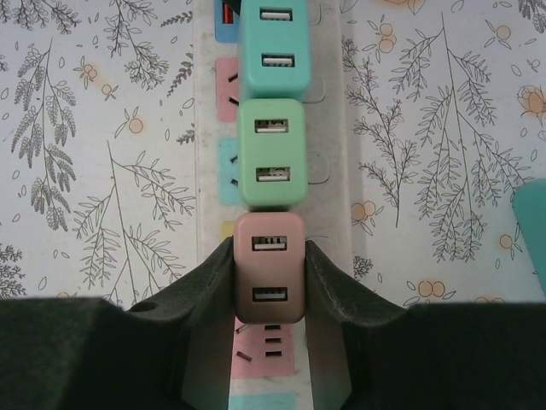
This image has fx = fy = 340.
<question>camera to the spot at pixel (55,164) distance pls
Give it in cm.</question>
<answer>About 19.3 centimetres.</answer>
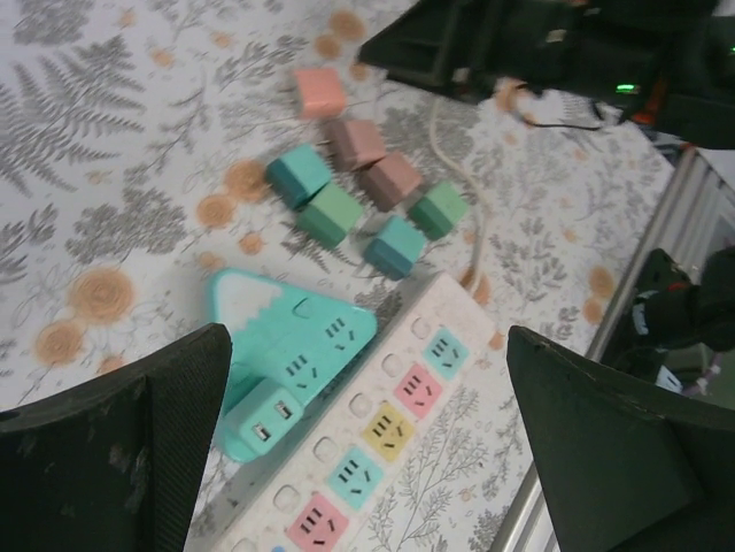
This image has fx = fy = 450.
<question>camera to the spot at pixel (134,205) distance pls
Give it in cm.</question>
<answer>About 35.1 centimetres.</answer>
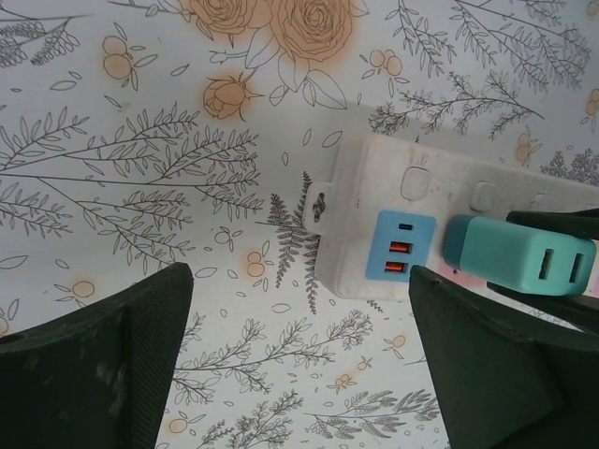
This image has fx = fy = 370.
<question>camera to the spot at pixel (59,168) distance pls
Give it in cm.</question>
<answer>About 15.1 centimetres.</answer>
